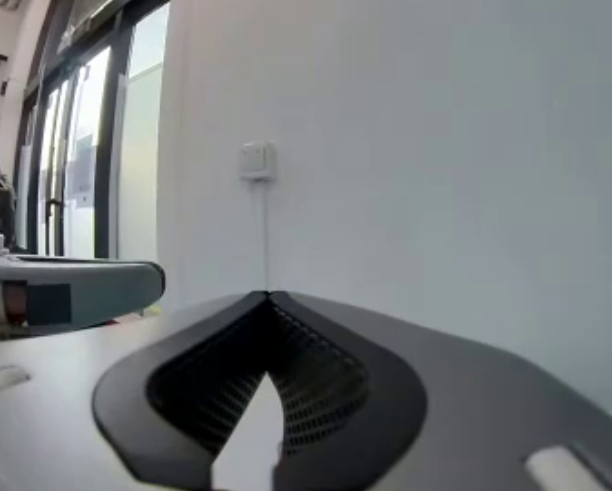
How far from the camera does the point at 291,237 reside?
2.030 feet

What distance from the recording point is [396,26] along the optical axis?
44.9 cm

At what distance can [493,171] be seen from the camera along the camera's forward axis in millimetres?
446

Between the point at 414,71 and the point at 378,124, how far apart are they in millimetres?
133

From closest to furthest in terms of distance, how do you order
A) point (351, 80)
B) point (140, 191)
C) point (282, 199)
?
1. point (351, 80)
2. point (282, 199)
3. point (140, 191)

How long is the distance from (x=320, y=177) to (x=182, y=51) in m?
0.627

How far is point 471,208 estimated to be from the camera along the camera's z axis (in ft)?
1.551

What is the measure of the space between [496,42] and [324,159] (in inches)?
17.02

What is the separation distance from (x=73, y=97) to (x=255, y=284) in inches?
90.63

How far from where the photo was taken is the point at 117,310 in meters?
0.131

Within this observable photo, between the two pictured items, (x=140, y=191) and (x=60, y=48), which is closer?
(x=140, y=191)

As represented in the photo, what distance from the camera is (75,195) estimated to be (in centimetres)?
157.3

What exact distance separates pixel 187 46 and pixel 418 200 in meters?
0.803

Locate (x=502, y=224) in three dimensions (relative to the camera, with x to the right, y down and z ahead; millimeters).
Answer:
(354, -19, 456)

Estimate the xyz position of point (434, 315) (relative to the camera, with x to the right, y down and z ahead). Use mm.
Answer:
(243, 140, 524)

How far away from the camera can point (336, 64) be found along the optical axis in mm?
513

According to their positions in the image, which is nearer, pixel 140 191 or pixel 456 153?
pixel 456 153

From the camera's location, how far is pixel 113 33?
119.9 centimetres

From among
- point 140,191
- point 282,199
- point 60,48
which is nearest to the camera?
point 282,199

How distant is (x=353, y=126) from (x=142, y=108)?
1.337m

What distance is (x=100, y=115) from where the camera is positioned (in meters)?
1.316

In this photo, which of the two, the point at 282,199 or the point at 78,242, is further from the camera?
the point at 78,242

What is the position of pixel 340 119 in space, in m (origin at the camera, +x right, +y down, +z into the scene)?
(0.078, -0.260, 0.535)
